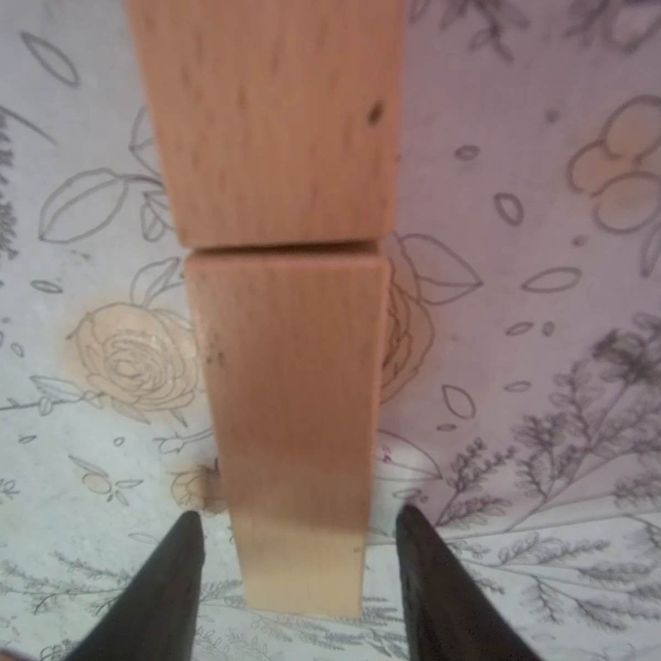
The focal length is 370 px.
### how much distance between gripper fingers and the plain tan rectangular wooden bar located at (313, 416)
4.9 centimeters

